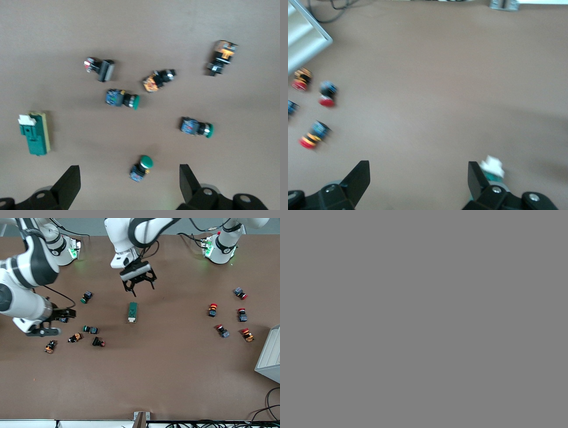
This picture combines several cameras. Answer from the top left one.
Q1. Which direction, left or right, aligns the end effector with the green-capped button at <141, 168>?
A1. right

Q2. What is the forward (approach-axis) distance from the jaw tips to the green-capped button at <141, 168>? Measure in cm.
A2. 29.6

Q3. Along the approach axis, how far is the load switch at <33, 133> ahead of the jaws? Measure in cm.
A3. 26.7

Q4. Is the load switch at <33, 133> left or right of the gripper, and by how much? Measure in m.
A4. 0.264 to the left

